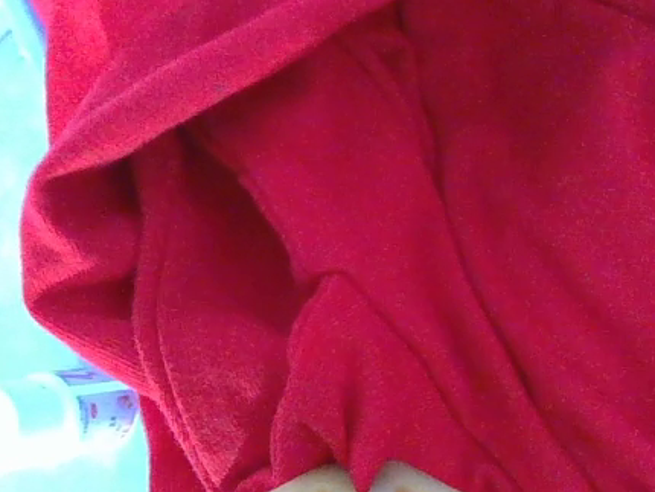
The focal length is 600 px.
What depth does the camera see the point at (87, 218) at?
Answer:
10.0 cm
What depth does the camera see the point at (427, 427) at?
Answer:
9.5 cm
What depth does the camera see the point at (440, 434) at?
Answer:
9.6 cm
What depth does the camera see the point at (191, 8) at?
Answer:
10.7 cm
